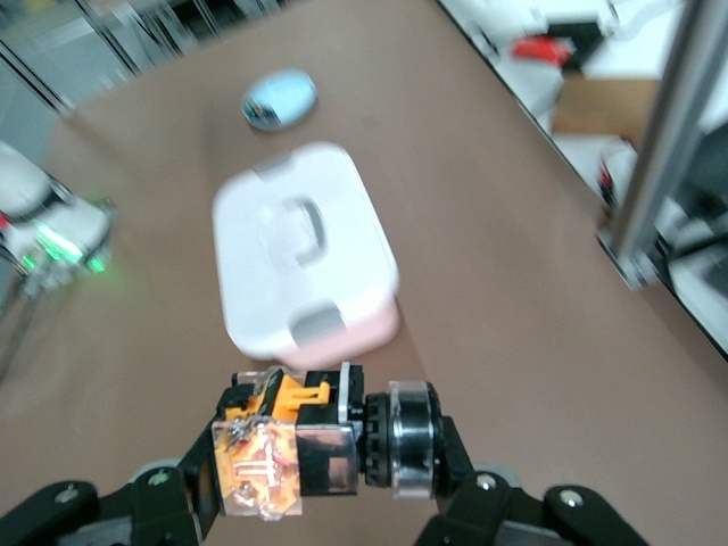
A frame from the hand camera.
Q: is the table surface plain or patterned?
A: plain, no pattern
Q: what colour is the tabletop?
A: the tabletop is brown.
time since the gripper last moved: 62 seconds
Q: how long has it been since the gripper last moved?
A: 62 seconds
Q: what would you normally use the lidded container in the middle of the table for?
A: it's normally used for storing things, like food.
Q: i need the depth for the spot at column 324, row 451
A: 12.4 cm.
